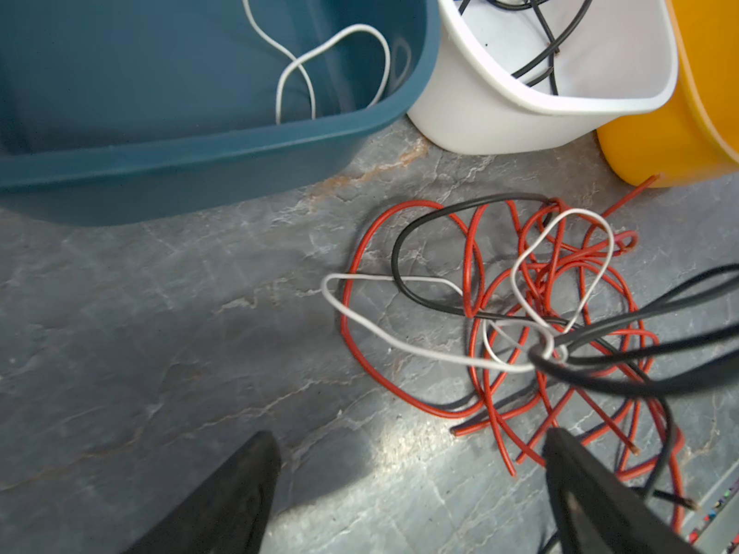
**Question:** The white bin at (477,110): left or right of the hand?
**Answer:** right

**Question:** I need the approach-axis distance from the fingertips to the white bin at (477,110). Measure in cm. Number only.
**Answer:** 8.9

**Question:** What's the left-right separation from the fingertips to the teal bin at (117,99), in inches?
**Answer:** 4.3 left

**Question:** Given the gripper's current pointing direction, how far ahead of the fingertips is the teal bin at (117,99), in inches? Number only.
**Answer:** 2.9

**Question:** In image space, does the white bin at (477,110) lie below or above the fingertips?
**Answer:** above

